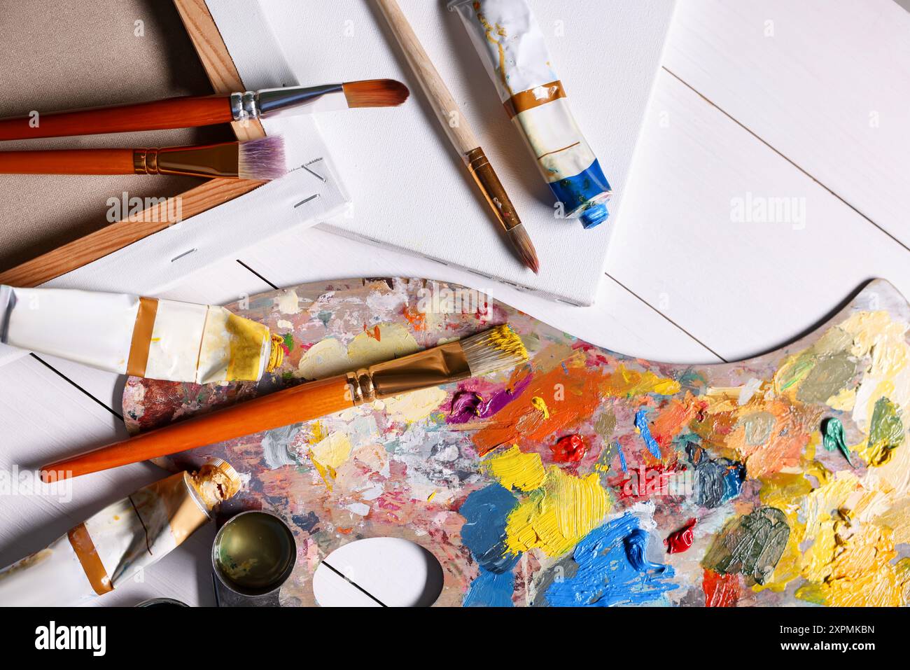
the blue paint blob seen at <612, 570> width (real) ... 4 centimeters.
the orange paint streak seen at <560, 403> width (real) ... 3 centimeters.
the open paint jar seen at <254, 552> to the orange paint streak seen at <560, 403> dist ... 16 centimeters.
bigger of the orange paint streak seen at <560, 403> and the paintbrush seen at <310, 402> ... The paintbrush.
